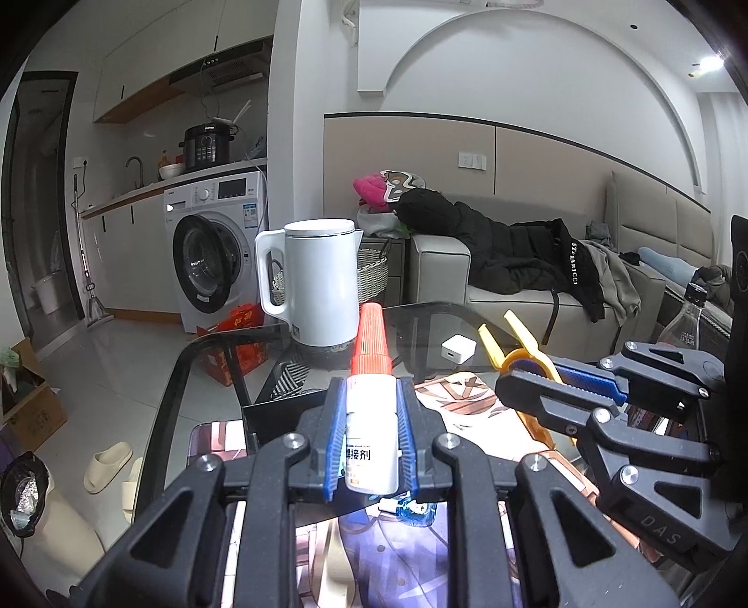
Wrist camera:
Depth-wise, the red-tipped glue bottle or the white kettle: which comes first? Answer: the red-tipped glue bottle
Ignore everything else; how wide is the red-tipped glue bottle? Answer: around 0.8 inches
